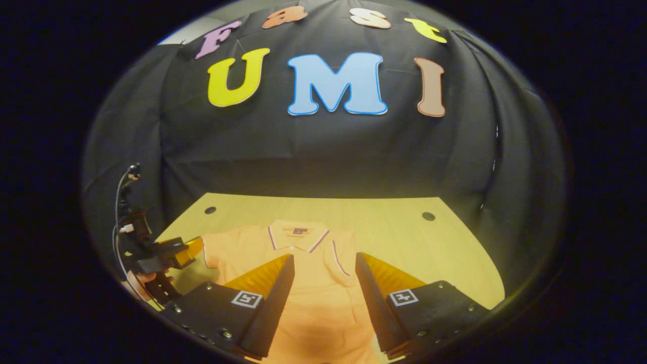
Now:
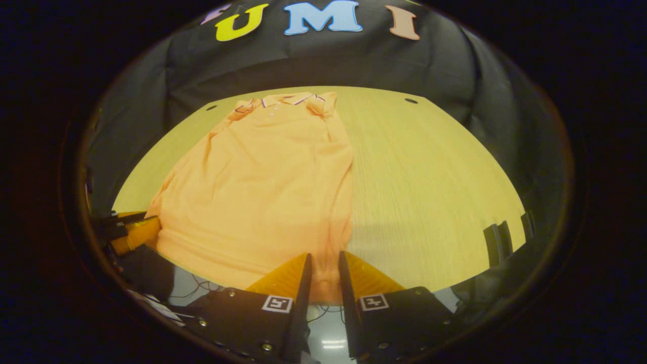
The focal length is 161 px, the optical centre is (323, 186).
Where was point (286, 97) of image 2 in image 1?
[298, 232]
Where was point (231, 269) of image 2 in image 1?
out of view
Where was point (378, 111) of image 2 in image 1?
[399, 261]
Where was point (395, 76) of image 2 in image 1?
[412, 179]
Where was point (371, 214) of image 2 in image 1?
out of view
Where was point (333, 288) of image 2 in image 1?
out of view
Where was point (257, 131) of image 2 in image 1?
hidden
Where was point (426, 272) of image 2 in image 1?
out of view
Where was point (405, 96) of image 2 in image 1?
[421, 208]
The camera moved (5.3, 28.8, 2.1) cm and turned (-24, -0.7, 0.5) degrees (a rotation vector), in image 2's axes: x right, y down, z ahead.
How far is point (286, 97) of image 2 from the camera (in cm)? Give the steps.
Same point in image 1: (298, 232)
Lens distortion: too large to triangulate
Depth ≈ 44.5 cm
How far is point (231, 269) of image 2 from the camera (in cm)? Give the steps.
Same point in image 1: out of view, so can't triangulate
Depth ≈ 13.4 cm
